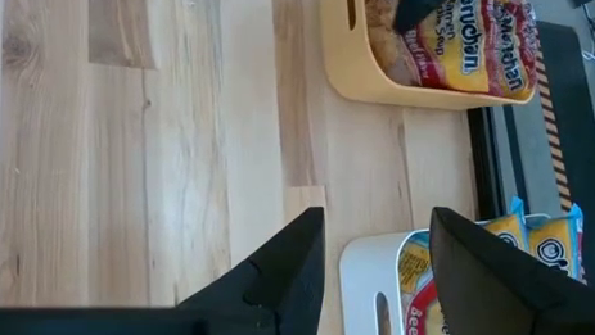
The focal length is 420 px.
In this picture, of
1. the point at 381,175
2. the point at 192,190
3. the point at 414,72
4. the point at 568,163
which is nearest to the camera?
the point at 192,190

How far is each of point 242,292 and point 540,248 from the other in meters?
0.350

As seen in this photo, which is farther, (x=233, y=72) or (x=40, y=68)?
(x=233, y=72)

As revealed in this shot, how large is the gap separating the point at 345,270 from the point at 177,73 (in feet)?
0.643

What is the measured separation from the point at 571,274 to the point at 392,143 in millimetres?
186

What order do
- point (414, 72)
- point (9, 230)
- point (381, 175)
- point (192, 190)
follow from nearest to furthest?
point (9, 230)
point (192, 190)
point (414, 72)
point (381, 175)

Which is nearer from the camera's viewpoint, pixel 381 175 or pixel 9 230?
pixel 9 230

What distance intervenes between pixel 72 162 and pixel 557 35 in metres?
2.535

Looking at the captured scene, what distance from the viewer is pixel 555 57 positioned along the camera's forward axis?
208.1 cm

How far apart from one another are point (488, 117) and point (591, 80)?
2430 mm

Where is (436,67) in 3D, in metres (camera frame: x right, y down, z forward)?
(0.112, -0.081, 0.321)

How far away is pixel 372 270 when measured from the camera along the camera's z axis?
0.979 feet

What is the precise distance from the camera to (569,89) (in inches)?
83.05

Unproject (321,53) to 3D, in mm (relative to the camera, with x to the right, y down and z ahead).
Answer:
(22, -100, 361)

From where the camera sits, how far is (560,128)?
6.582 feet

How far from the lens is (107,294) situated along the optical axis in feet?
0.868

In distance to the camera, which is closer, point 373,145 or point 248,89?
point 248,89

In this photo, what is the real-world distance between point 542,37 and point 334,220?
7.353ft

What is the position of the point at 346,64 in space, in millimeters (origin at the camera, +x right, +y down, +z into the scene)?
(39, -81, 322)

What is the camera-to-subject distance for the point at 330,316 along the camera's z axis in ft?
1.092

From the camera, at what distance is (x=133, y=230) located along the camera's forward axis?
0.276 meters

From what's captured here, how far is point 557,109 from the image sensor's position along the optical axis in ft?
6.621

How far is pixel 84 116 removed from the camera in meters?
0.271
